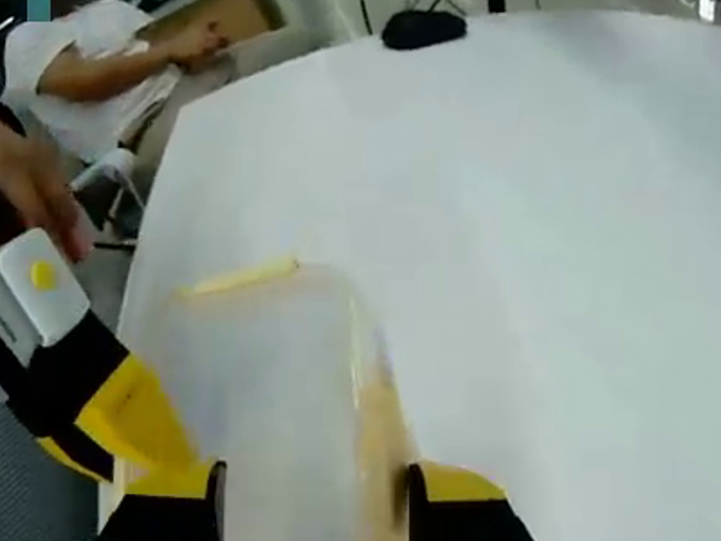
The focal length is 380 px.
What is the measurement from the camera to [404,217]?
0.803 ft

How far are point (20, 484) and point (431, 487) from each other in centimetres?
28.6

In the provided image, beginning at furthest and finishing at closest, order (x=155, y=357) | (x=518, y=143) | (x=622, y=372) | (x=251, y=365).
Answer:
(x=518, y=143) → (x=155, y=357) → (x=251, y=365) → (x=622, y=372)

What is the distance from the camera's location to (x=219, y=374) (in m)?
0.21

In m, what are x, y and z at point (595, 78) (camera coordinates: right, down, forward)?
(0.233, -0.187, 0.285)

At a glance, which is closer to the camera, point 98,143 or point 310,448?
point 310,448

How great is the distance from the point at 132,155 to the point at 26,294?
633 millimetres

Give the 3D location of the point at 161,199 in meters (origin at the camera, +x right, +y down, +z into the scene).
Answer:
(-0.193, -0.073, 0.334)

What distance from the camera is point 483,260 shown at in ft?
0.70

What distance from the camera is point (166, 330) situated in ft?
0.80

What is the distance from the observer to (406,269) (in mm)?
223

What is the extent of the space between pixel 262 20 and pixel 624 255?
5.972 feet

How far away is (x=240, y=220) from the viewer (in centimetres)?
28.3

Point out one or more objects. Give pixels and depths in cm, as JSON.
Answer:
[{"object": "container", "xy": [267, 455], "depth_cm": 18.2}]

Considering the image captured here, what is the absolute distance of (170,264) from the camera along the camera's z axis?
0.28 meters

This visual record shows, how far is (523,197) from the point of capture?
0.759ft

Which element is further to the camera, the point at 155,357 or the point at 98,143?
the point at 98,143

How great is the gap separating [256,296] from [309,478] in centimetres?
12.0
